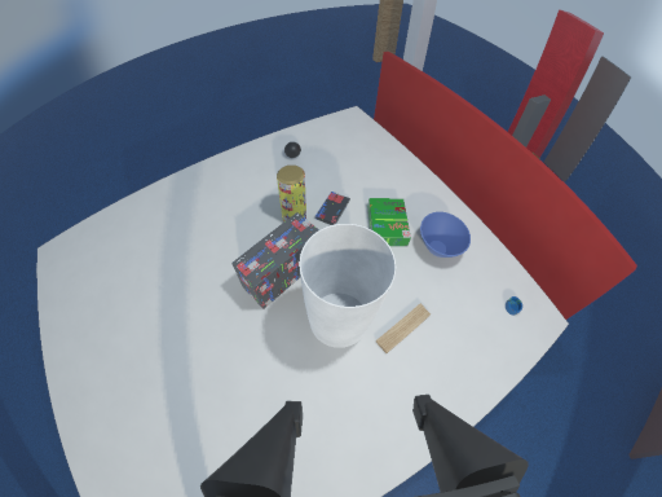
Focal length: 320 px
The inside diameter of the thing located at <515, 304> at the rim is 0.029 m.
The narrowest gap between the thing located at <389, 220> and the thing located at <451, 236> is 0.022 m.
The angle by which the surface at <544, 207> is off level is 90°.
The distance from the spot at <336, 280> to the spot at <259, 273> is 0.135 m.
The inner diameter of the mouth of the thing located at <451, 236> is 0.104 m.
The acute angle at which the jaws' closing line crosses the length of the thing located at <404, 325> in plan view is 37°.
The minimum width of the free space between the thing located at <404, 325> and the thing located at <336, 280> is 0.023 m.
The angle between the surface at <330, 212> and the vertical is 89°.
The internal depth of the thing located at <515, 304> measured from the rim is 0.012 m.
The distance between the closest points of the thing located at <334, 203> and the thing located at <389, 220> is 0.042 m.
